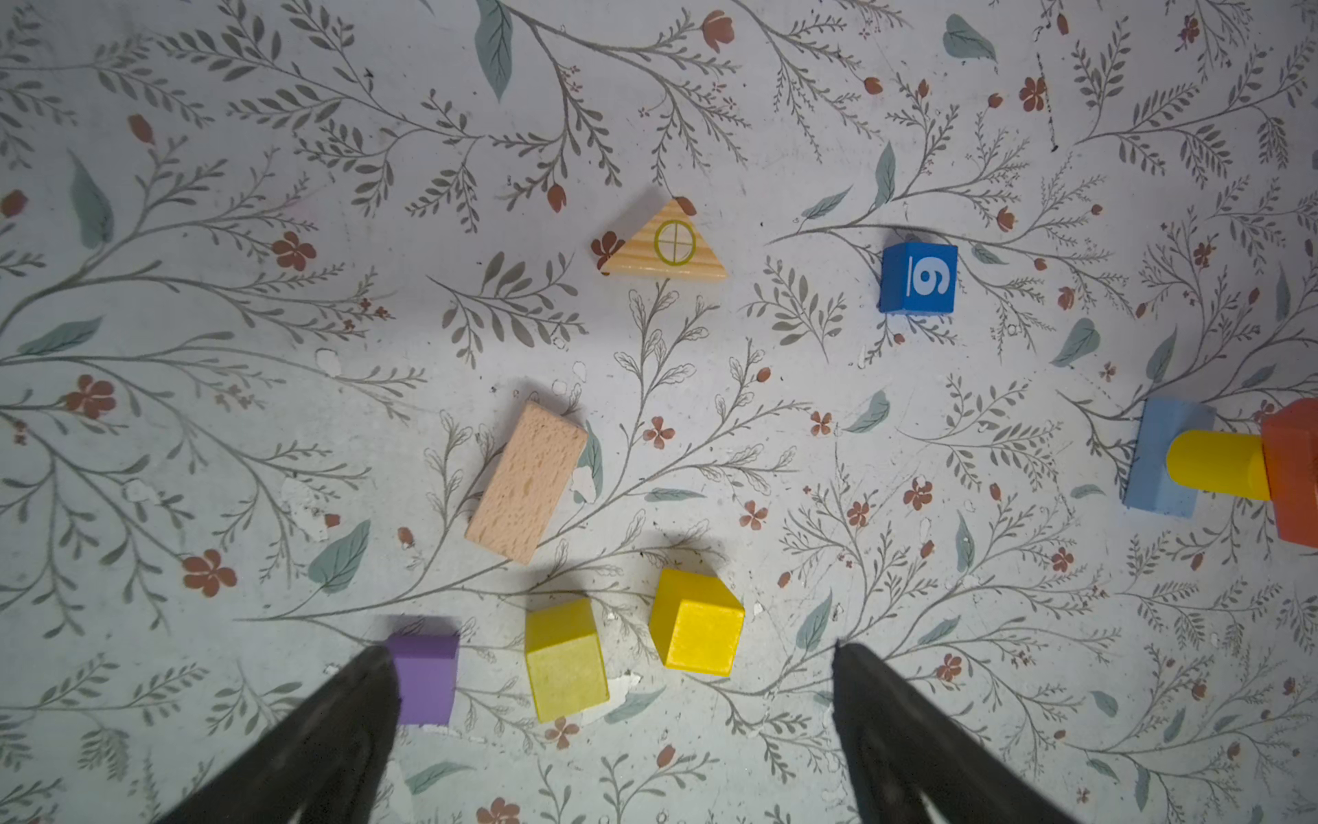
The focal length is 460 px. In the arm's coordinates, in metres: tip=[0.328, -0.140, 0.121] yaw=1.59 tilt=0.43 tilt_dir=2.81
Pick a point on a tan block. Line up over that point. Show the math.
Tan block: pixel (526, 482)
Spot straight below the gripper: (576, 507)
Offset right in the image ≈ -0.022 m
Offset up in the image ≈ 0.015 m
Image right, in the arm's axes = (cos(yaw), sin(yaw)) = (cos(1.59), sin(1.59)) = (-0.019, 1.000)
Image up, in the arm's axes = (-sin(yaw), cos(yaw)) = (-1.000, -0.019)
Move = offset right · image right + offset up · image up = -0.022 · (-0.019, 1.000) + 0.015 · (-1.000, -0.019) = (-0.015, -0.022) m
New position = tip + move = (0.328, -0.140) + (-0.015, -0.022) = (0.313, -0.162) m
Length of the move = √((-0.015)² + (-0.022)²) = 0.027 m
Lined up before the move (within 0.02 m)? 0.027 ≥ 0.02, so no
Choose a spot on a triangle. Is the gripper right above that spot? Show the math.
Triangle: pixel (667, 245)
Spot straight below the gripper: (576, 507)
Offset right in the image ≈ 0.039 m
Offset up in the image ≈ 0.109 m
Image right, in the arm's axes = (cos(yaw), sin(yaw)) = (cos(1.59), sin(1.59)) = (-0.019, 1.000)
Image up, in the arm's axes = (-sin(yaw), cos(yaw)) = (-1.000, -0.019)
Move = offset right · image right + offset up · image up = 0.039 · (-0.019, 1.000) + 0.109 · (-1.000, -0.019) = (-0.110, 0.037) m
New position = tip + move = (0.328, -0.140) + (-0.110, 0.037) = (0.218, -0.103) m
Length of the move = √((-0.110)² + 0.037²) = 0.116 m
Lined up (within 0.02 m)? 0.116 ≥ 0.02, so no
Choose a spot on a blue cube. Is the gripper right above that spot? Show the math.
Blue cube: pixel (918, 279)
Spot straight below the gripper: (576, 507)
Offset right in the image ≈ 0.162 m
Offset up in the image ≈ 0.099 m
Image right, in the arm's axes = (cos(yaw), sin(yaw)) = (cos(1.59), sin(1.59)) = (-0.019, 1.000)
Image up, in the arm's axes = (-sin(yaw), cos(yaw)) = (-1.000, -0.019)
Move = offset right · image right + offset up · image up = 0.162 · (-0.019, 1.000) + 0.099 · (-1.000, -0.019) = (-0.102, 0.160) m
New position = tip + move = (0.328, -0.140) + (-0.102, 0.160) = (0.226, 0.020) m
Length of the move = √((-0.102)² + 0.160²) = 0.190 m
Lined up (within 0.02 m)? 0.190 ≥ 0.02, so no
